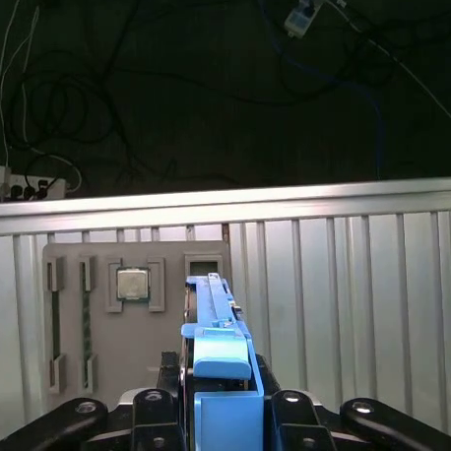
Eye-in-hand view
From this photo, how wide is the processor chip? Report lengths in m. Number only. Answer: 0.034
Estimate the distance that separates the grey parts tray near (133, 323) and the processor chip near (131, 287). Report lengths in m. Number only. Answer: 0.044
